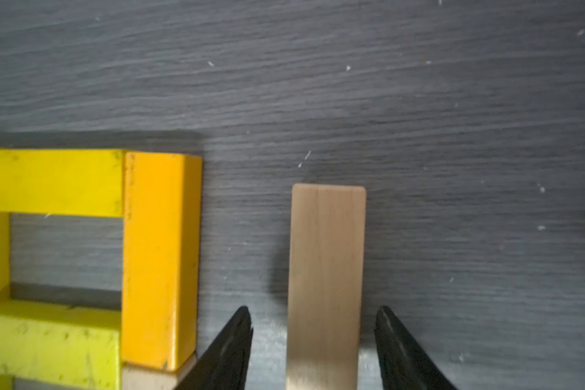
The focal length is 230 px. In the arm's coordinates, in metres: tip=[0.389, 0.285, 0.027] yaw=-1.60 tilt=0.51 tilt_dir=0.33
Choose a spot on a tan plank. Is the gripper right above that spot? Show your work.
Tan plank: at (325, 281)
Spot straight below the gripper: (321, 316)
Offset right in the image ≈ 0.003 m
Offset up in the image ≈ 0.016 m
Image right, in the arm's axes = (cos(yaw), sin(yaw)) = (cos(-1.60), sin(-1.60)) = (-0.029, -1.000)
Image up, in the arm's axes = (-sin(yaw), cos(yaw)) = (1.000, -0.029)
Move = offset right × image right + offset up × image up = 0.003 × (-0.029, -1.000) + 0.016 × (1.000, -0.029) = (0.016, -0.003) m
Target = tip + move = (0.389, 0.285) + (0.016, -0.003) = (0.405, 0.282) m
Distance to move = √(0.016² + (-0.003)²) = 0.016 m
Lined up (within 0.02 m)? 0.016 < 0.02, so yes
